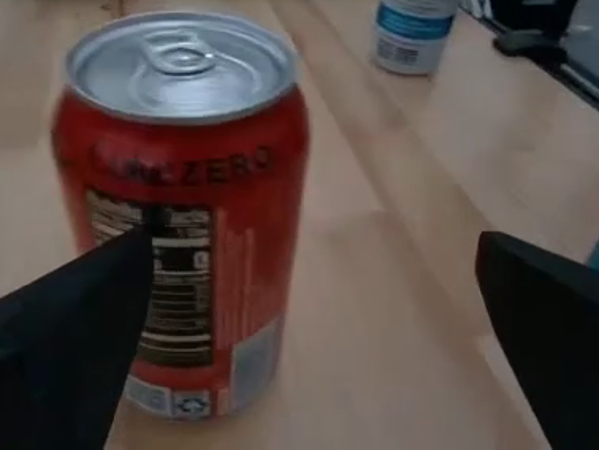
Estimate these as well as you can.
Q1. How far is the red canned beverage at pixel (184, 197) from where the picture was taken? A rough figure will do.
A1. approx. 11 cm

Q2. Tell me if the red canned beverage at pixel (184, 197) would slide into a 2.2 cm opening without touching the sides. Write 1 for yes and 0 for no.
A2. 0

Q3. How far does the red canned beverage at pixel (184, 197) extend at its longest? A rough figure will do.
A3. approx. 12 cm

